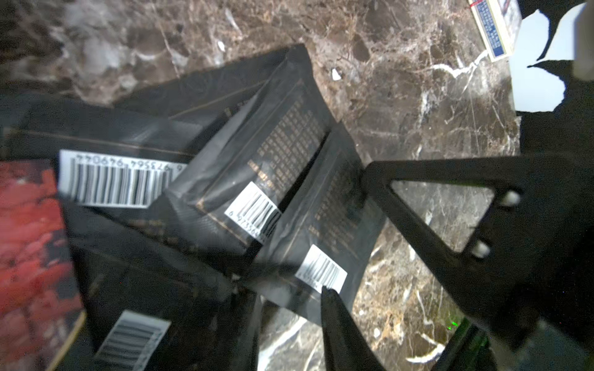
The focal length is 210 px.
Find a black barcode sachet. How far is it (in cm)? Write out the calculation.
Pixel: (106, 181)
Edge pixels: (117, 206), (123, 156)
Size in pixels = √((123 - 117)² + (206 - 156)²) = 50 px
True size ≈ 1.6 cm
Distance = focal length × true size / size in pixels = 210 × 1.6 / 50 = 6.7 cm
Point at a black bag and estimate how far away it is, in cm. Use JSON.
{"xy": [316, 253], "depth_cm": 10.5}
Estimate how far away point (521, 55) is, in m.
0.325
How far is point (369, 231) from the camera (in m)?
0.129
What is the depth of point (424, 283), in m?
0.170
